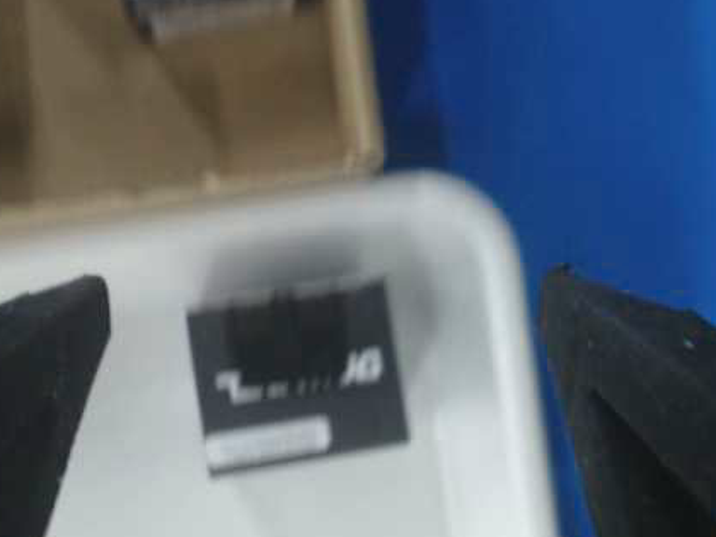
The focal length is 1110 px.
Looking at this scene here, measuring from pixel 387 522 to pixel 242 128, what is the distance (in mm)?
139

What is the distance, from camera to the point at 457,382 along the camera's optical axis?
359mm

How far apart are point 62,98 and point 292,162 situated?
0.259 feet

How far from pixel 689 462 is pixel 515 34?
0.935 ft

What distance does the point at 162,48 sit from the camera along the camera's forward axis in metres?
0.363

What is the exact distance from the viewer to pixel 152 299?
1.153ft

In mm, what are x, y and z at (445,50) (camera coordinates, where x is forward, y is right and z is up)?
(372, 29, 73)

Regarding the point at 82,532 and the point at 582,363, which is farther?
the point at 82,532

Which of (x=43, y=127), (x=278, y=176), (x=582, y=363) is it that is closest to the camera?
(x=582, y=363)

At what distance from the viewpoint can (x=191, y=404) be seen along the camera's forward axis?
36.2 cm

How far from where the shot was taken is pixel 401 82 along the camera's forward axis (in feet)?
1.216

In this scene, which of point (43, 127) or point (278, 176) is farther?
point (43, 127)

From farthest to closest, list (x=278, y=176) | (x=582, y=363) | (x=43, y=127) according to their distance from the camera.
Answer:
(x=43, y=127) > (x=278, y=176) > (x=582, y=363)

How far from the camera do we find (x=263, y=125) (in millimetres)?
366

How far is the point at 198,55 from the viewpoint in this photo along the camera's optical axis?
1.195 ft

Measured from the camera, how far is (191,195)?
11.92 inches

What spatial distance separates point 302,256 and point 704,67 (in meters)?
0.151

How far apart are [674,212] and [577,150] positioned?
3.8 centimetres

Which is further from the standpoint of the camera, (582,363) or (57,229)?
(57,229)

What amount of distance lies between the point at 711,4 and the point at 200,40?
171 millimetres

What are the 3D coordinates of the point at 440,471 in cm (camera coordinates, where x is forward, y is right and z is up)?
(36.7, 2.7, -6.7)

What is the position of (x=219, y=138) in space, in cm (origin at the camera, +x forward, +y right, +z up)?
(36.5, -4.6, 4.3)

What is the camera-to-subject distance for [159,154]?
1.193ft
